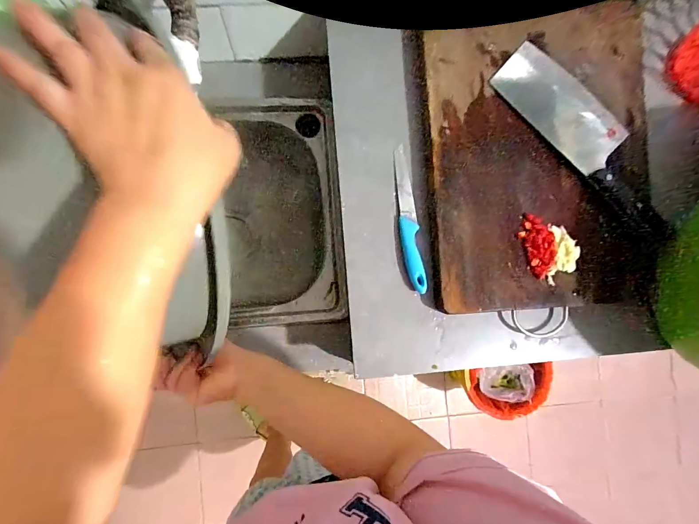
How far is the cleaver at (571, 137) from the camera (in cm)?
44.4
